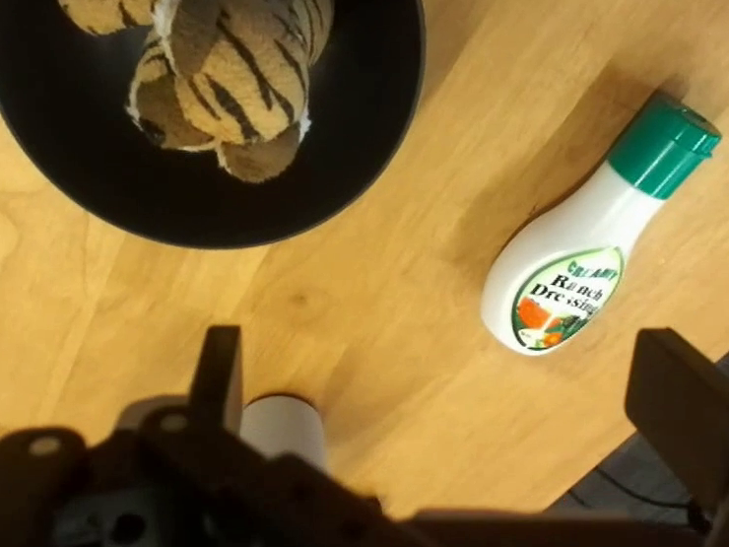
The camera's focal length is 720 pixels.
Which of the spot at pixel [617, 502] and the spot at pixel [680, 296] is at the front, depth-wise? Use a full sentence.
Looking at the spot at pixel [617, 502] and the spot at pixel [680, 296], what sits nearer the lens is the spot at pixel [680, 296].

Can you tell how far the spot at pixel [40, 519] is from the camera? In inches, please. Use a full sentence.
The spot at pixel [40, 519] lies at roughly 3.5 inches from the camera.

What is the depth separation between the spot at pixel [405, 121] and the spot at pixel [608, 7], the farther of the two? In inches, please. Use a full sentence.
The spot at pixel [608, 7] is more remote from the camera than the spot at pixel [405, 121] by 1.8 inches.

Let me know the depth of the spot at pixel [505, 128]. In inches, please. Use a full sentence.
From the viewpoint of this photo, the spot at pixel [505, 128] is 14.8 inches away.

How far away does the spot at pixel [159, 291] sit from the point where this was shot? In inches, please. Use a full sentence.
The distance from the camera to the spot at pixel [159, 291] comes out to 16.6 inches.

Calculate the distance from the spot at pixel [505, 128] to the spot at pixel [680, 296]. In inches, please. Use a full sentence.
The segment joining the spot at pixel [505, 128] and the spot at pixel [680, 296] has a length of 6.5 inches.

